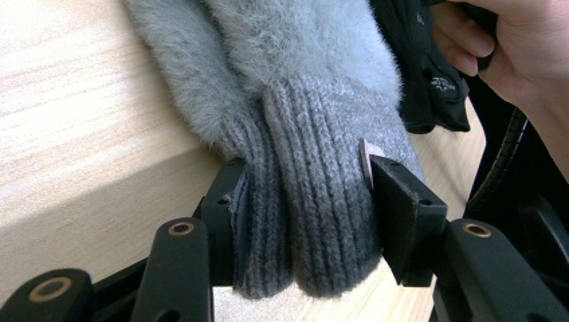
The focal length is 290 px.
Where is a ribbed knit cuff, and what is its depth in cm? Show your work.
Pixel: (322, 113)
Edges: (331, 81), (366, 275)
Size in the image = √((366 - 331)² + (275 - 81)²) = 197 px
Real size ≈ 5.9 cm
Distance from the camera = focal length × real size / size in the image = 290 × 5.9 / 197 = 8.7 cm
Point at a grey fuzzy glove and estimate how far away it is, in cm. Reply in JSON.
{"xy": [220, 110], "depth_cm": 9.4}
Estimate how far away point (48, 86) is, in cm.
9.2
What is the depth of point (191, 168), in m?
0.116
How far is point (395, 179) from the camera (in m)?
0.077
